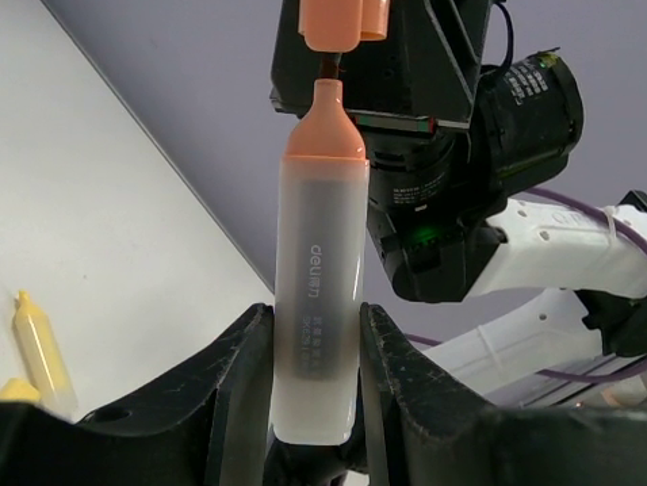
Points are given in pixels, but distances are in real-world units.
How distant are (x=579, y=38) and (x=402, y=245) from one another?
514 millimetres

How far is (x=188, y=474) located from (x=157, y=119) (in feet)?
2.623

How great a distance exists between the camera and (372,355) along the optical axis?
0.104 meters

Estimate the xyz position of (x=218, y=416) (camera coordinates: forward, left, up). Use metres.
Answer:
(0.081, 0.016, -0.027)

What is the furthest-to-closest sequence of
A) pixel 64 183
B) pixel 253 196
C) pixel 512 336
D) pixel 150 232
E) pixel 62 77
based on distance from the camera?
pixel 253 196
pixel 62 77
pixel 150 232
pixel 64 183
pixel 512 336

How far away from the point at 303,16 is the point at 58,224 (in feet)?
1.414

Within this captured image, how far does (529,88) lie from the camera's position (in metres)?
0.274

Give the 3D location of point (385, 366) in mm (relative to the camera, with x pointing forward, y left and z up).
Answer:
(95, -11, -22)

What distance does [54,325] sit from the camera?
420 millimetres

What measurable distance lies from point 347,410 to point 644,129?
701mm

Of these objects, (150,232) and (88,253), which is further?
(150,232)

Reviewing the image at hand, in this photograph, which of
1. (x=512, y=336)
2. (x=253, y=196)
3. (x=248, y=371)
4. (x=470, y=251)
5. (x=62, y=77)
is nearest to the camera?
(x=248, y=371)

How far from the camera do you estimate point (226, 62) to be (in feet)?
2.507

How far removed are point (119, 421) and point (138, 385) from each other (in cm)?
42.2

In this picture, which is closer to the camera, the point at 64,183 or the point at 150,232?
the point at 64,183

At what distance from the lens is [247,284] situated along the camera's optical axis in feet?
2.385

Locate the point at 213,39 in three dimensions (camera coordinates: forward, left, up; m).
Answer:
(0.759, 0.156, 0.288)

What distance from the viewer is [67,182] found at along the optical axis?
21.14 inches

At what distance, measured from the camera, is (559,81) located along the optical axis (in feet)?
0.895

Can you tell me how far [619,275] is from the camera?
0.403 metres

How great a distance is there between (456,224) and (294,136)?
0.191 metres

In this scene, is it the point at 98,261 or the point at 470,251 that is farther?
the point at 98,261

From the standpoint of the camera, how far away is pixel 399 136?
209 mm
